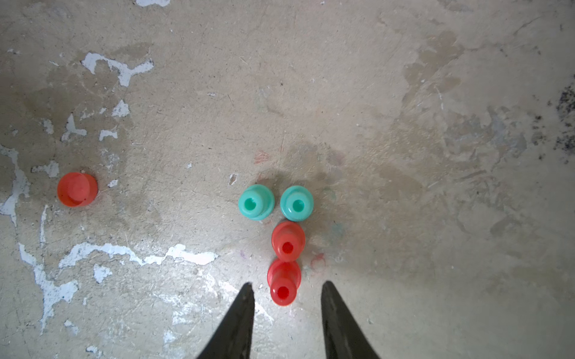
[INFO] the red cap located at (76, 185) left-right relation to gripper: Left.
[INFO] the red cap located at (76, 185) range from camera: 0.164 m.
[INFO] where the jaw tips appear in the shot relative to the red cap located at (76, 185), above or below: Below.
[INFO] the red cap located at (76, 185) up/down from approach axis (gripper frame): Up 0.010 m.
